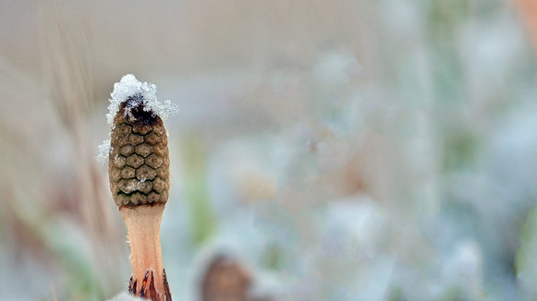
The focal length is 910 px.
distance from the snow clump at (138,98) to the spot at pixel (477,192)? Roughly is fine.
=> around 13 centimetres
Given the spot at pixel (477,192) and the cone-shaped spore head, return the one farther from the camera.
=> the spot at pixel (477,192)
Looking at this photo, what's the depth of the snow clump at (138,98)? Roughly is fine.
=> around 19 centimetres
nearer the camera? the spot at pixel (415,265) or the spot at pixel (147,292)
=> the spot at pixel (147,292)
